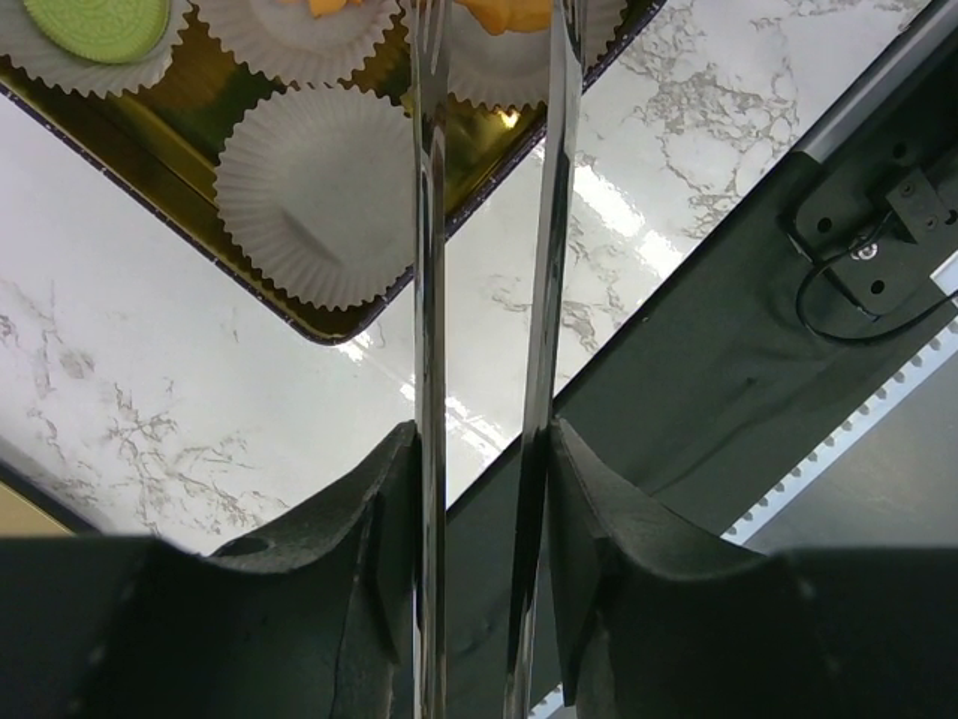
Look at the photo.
- How far are the pincers' tips from the green cookie at pixel <105, 30>?
- Around 0.187 meters to the green cookie at pixel <105, 30>.
- Tell me if the tray at pixel <157, 138> is further right than the fingers. Reply YES or NO.
- NO
- Distance the end effector must still advance to come level with the tray at pixel <157, 138>?
- Approximately 0.112 meters.
